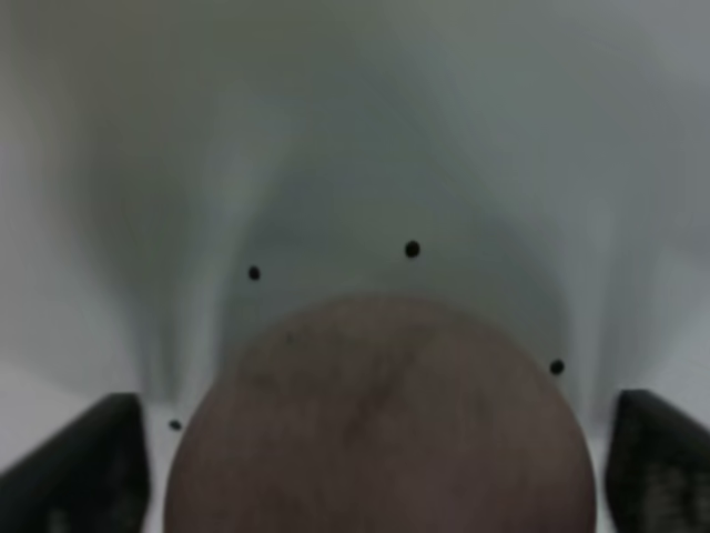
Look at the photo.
est. distance the spot at pixel <569, 97> to the spot at pixel <586, 465> (cm) = 6.5
farther from viewpoint the spot at pixel <414, 500> vs the spot at pixel <569, 97> = spot at pixel <569, 97>
the spot at pixel <586, 465> depth (from camera) (cm) = 10.5
distance between the spot at pixel <462, 502> and the spot at pixel <414, 500> (cm) = 0.7
the spot at pixel <291, 17> camera depth (cm) = 12.0
the spot at pixel <111, 61> z-depth (cm) = 12.4
